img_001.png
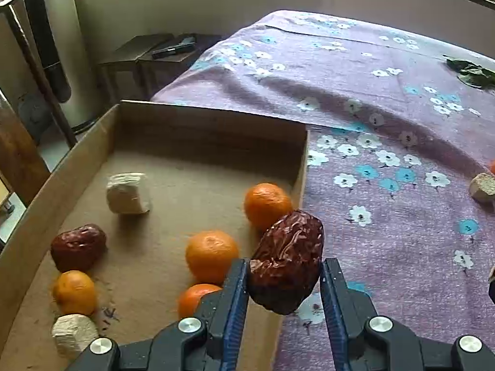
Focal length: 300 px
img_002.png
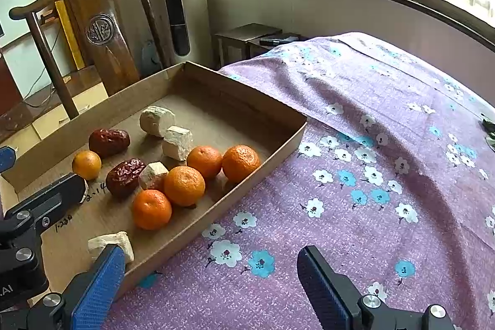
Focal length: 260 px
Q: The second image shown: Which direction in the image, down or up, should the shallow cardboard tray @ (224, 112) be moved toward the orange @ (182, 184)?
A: down
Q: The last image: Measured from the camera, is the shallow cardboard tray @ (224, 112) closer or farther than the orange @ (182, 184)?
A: farther
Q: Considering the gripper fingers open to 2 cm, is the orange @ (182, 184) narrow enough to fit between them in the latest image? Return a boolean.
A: False
